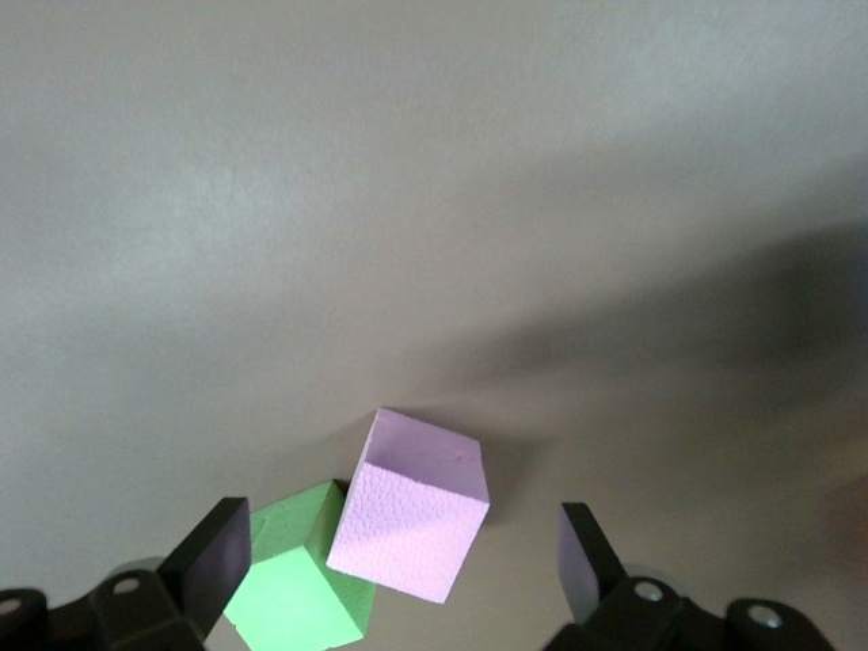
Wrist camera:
right shift needed to reach the green cube? True or false?
Answer: false
Tell me how much farther the gripper must advance to line up with the pink block.
Answer: 2.7 in
What up/down adjustment of the end effector, in its own frame, centers it on the green cube?
Answer: down 2.5 in
How far does the hand need to go straight ahead to be even with the green cube?
Answer: 3.3 in
